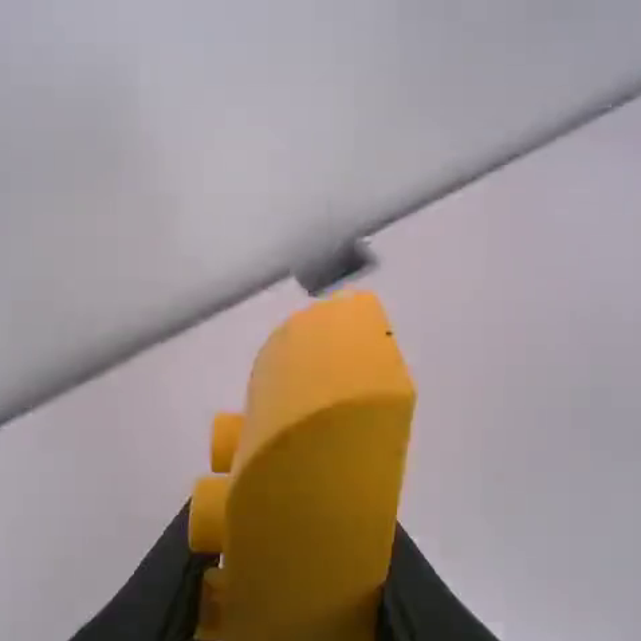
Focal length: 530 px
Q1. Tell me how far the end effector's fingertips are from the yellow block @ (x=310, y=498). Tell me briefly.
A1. Right now, the yellow block @ (x=310, y=498) is 0.039 m from the gripper tips.

